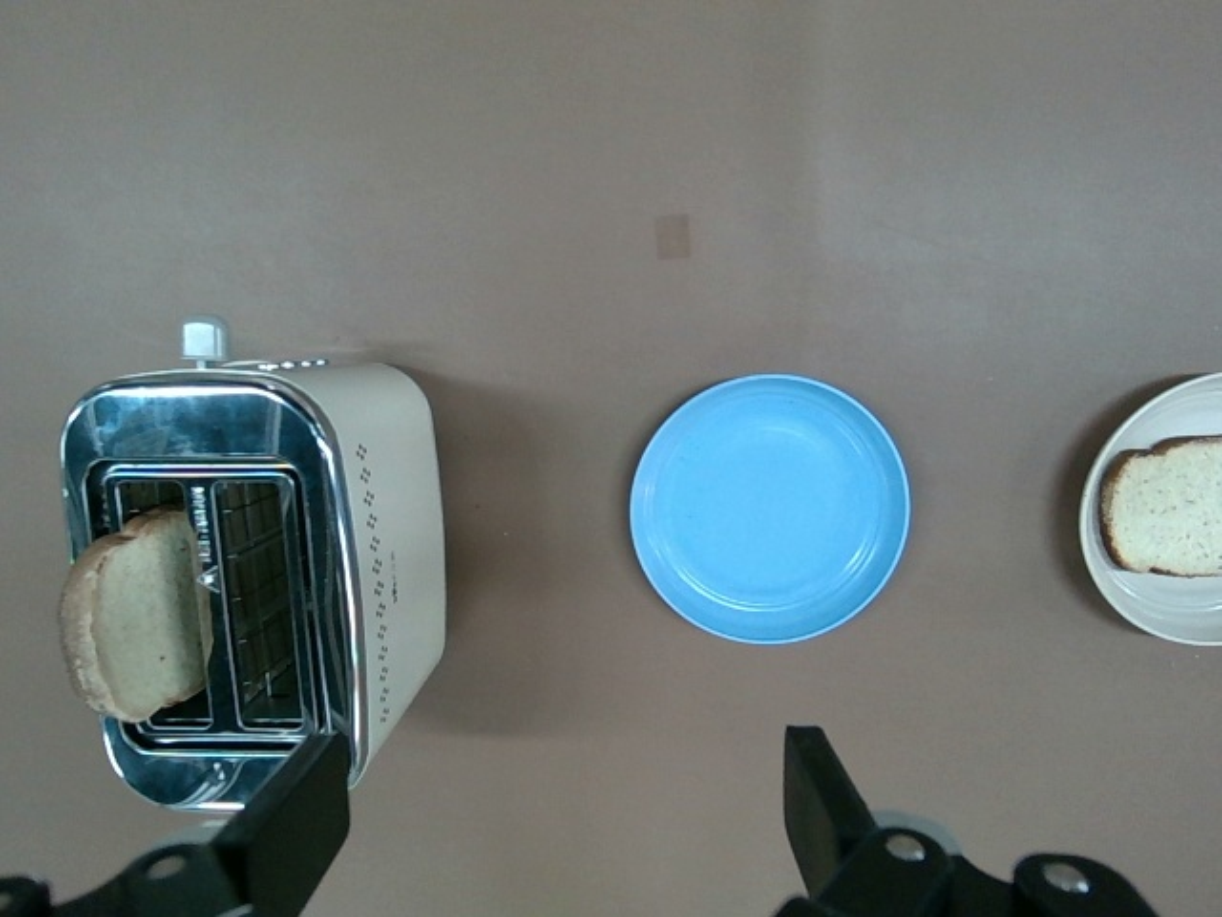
The blue plate at (770, 507) and the slice at (134, 606): distance, in millimetres? Just the number. -> 400
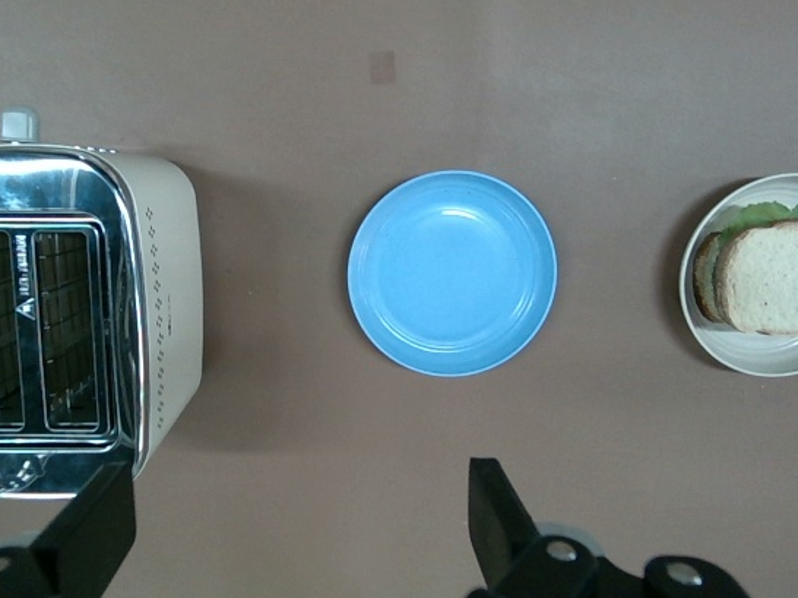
The blue plate at (450, 256) and the toaster at (59, 268): distance, in millimetres? Just the number. -> 342
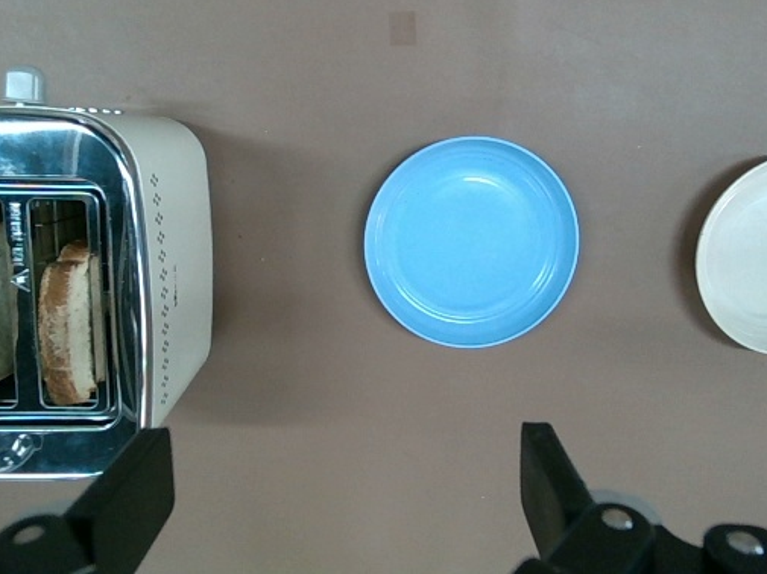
The toaster at (114, 179) and the blue plate at (471, 225): distance, in millimetres? Just the number. -> 316
